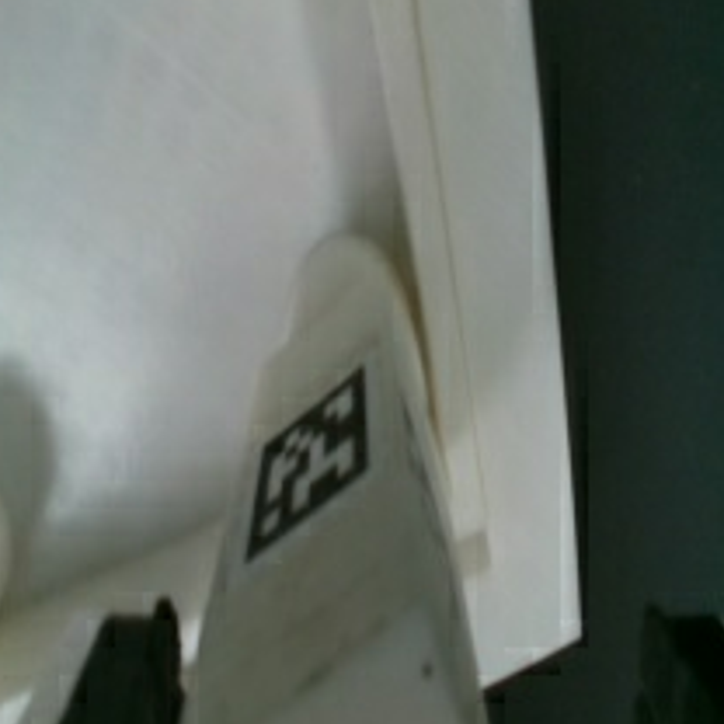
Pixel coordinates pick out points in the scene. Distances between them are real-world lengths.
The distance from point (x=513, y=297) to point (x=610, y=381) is 5.4 cm.
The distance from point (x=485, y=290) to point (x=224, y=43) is 6.9 cm.
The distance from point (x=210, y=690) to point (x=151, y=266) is 9.1 cm.
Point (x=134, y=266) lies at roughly 14.1 cm from the camera.
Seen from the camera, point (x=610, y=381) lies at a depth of 15.6 cm.
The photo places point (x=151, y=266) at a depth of 14.1 cm.
